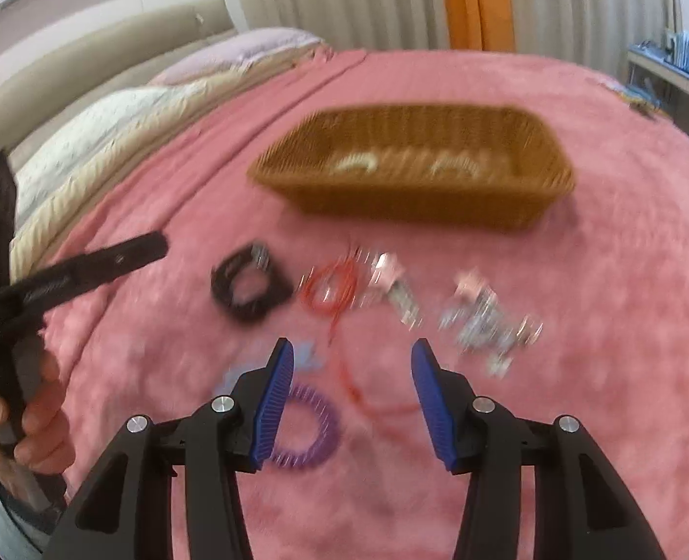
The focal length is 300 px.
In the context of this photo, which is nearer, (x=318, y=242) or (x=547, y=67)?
(x=318, y=242)

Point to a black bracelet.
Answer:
(248, 290)

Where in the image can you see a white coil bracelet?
(356, 163)

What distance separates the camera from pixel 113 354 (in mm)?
223

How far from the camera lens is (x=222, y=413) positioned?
0.072 metres

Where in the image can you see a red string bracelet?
(329, 290)

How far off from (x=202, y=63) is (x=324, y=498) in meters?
1.074

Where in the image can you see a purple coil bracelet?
[307,436]

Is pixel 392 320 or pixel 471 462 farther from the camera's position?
pixel 392 320

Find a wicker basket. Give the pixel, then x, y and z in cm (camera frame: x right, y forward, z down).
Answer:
(541, 202), at (13.7, 17.3, -5.4)

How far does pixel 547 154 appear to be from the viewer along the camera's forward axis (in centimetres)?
21.8

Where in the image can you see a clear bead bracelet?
[453,165]

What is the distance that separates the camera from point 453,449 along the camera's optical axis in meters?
0.064

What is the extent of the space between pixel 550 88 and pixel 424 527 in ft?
2.760

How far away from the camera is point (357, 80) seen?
695 mm

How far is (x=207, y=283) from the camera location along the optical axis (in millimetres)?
258

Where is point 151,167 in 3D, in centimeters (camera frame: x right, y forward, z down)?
(-37.5, 46.7, -21.5)

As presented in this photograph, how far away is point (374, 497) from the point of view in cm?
12.4

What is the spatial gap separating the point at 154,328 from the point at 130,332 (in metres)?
0.035

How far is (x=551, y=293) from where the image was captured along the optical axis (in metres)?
0.176

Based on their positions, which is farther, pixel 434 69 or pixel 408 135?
pixel 434 69

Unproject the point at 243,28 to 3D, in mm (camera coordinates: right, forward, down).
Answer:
(-749, 1510, -1798)

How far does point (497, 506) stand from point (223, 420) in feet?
0.226
